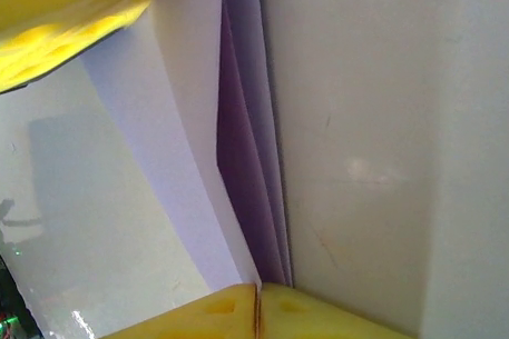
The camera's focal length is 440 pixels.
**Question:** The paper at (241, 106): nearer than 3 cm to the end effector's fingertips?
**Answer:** No.

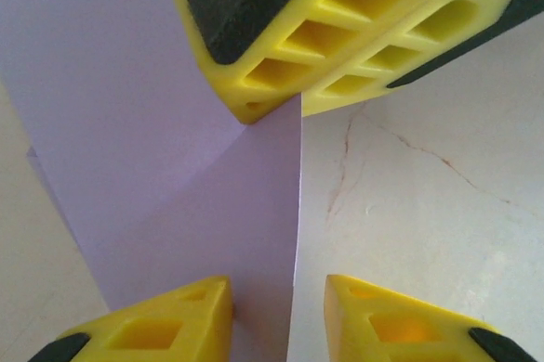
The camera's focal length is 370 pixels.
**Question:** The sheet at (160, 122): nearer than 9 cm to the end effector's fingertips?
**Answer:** Yes.

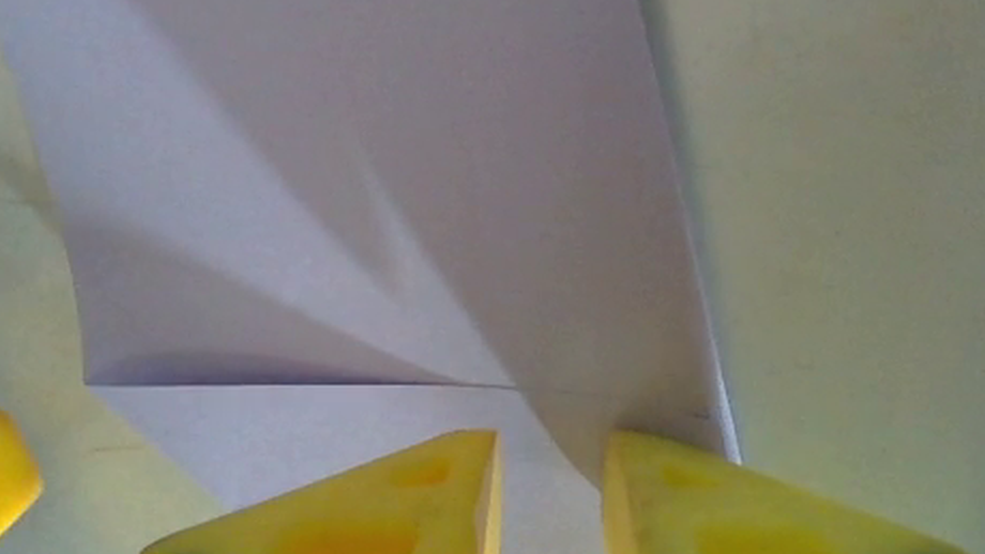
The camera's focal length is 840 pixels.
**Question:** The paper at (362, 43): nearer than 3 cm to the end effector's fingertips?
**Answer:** No.

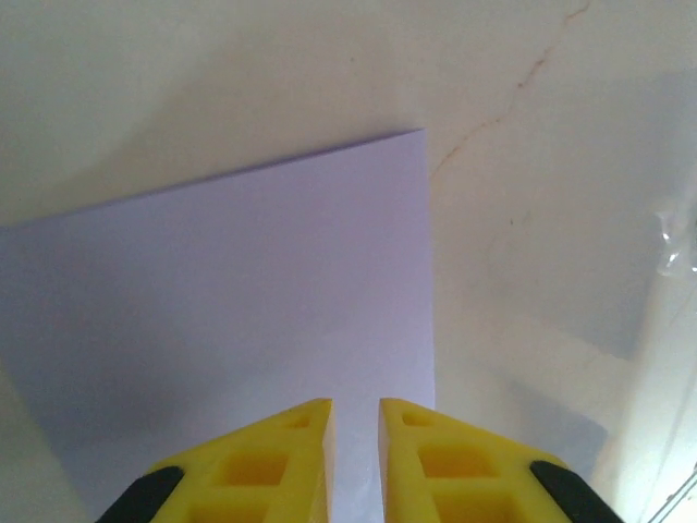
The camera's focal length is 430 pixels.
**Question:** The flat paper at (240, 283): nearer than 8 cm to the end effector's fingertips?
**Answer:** Yes.

